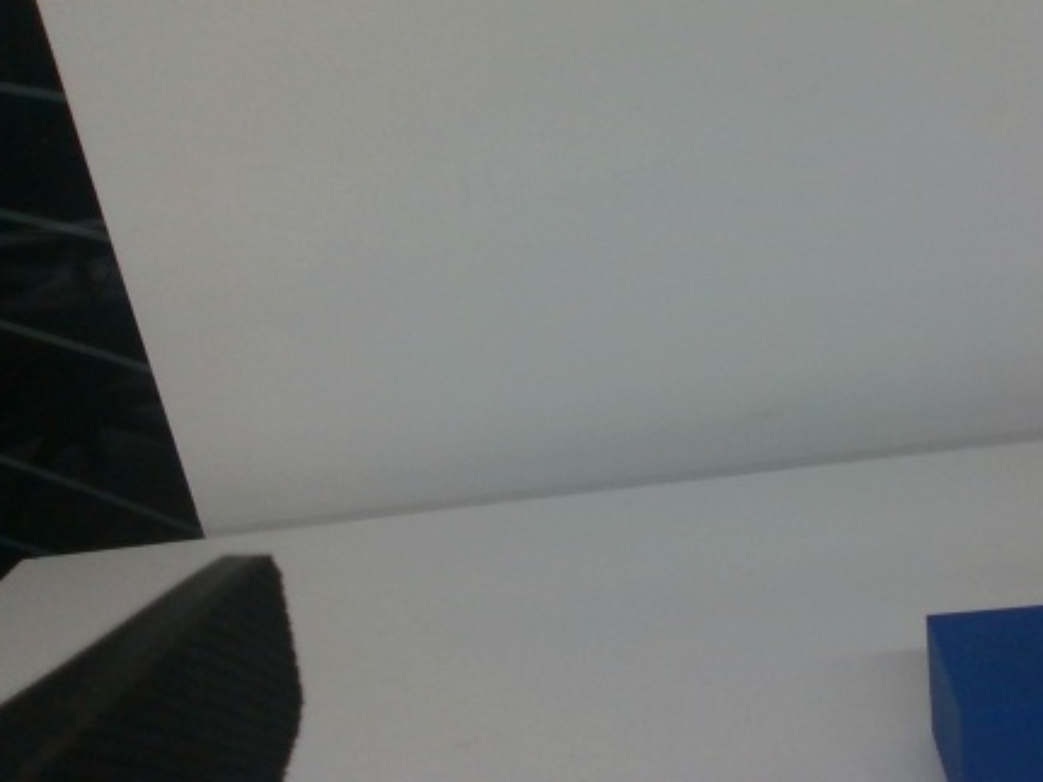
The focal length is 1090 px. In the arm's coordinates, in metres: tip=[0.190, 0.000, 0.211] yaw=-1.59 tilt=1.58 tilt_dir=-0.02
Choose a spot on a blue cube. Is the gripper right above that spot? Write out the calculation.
Blue cube: at (1024, 686)
Spot straight below the gripper: below the image
Offset right in the image ≈ 0.092 m
Offset up in the image ≈ 0.172 m
Image right, in the arm's axes = (cos(yaw), sin(yaw)) = (cos(-1.59), sin(-1.59)) = (-0.019, -1.000)
Image up, in the arm's axes = (-sin(yaw), cos(yaw)) = (1.000, -0.019)
Move = offset right × image right + offset up × image up = 0.092 × (-0.019, -1.000) + 0.172 × (1.000, -0.019) = (0.170, -0.095) m
Goal = tip + move = (0.190, 0.000) + (0.170, -0.095) = (0.360, -0.095) m
Distance to move = √(0.170² + (-0.095)²) = 0.195 m
Lined up (within 0.02 m)? 0.195 ≥ 0.02, so no
